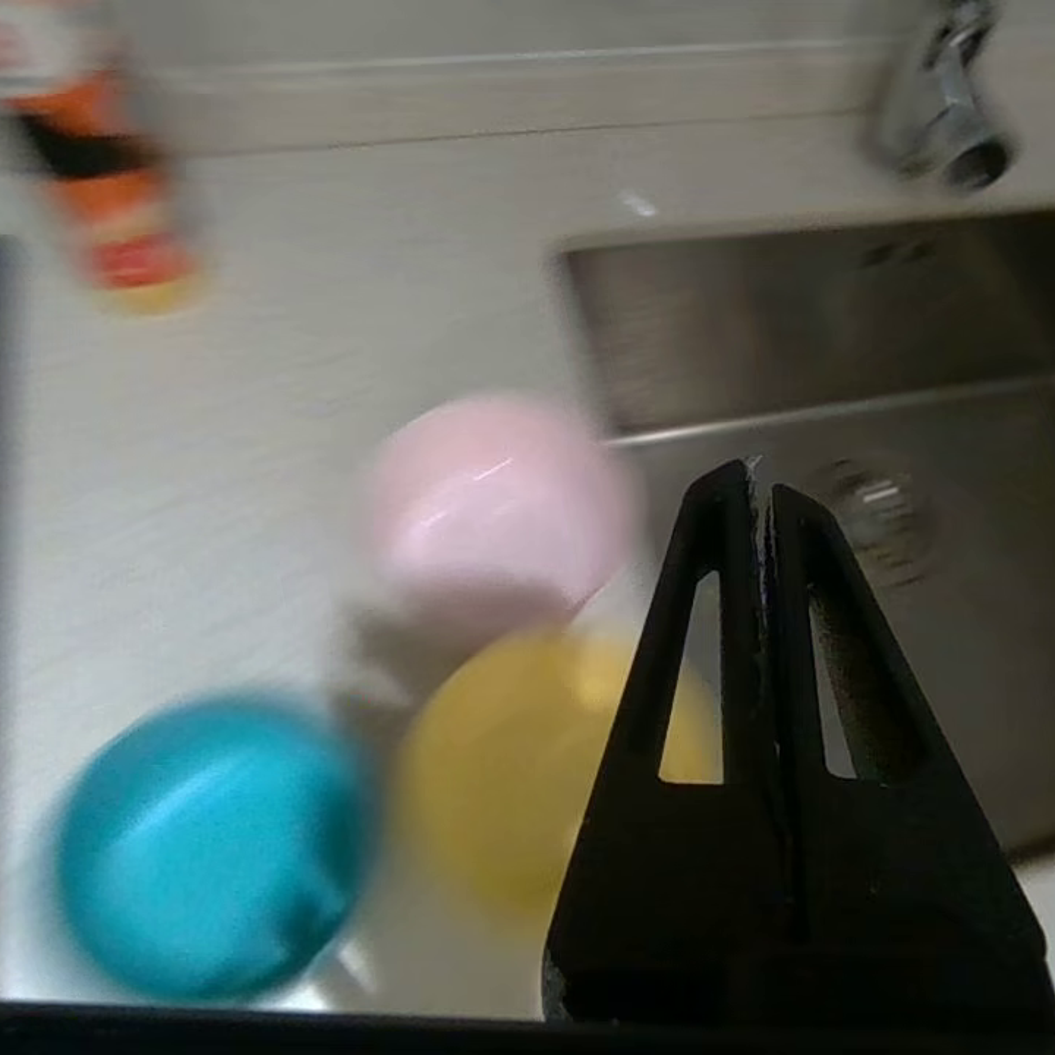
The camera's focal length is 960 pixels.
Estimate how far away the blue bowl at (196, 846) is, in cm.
34.8
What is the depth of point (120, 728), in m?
0.389
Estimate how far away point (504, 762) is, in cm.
37.1
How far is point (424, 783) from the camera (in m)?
0.355
